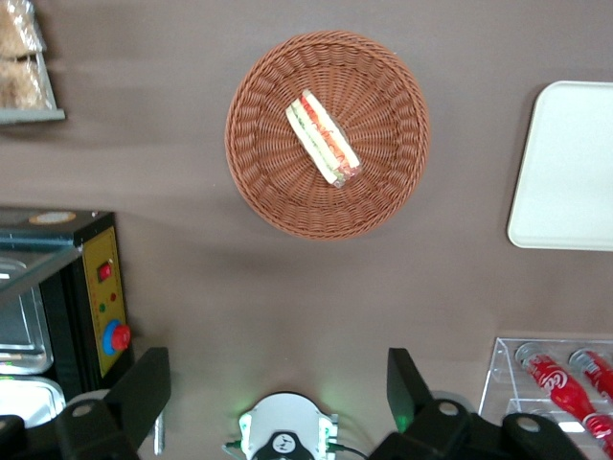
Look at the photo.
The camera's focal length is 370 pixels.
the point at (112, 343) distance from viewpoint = 0.611 m
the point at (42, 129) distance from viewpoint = 0.581 m
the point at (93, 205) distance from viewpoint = 0.621 m
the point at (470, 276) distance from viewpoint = 0.665 m
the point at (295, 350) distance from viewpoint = 0.716 m
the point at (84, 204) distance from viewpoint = 0.620 m
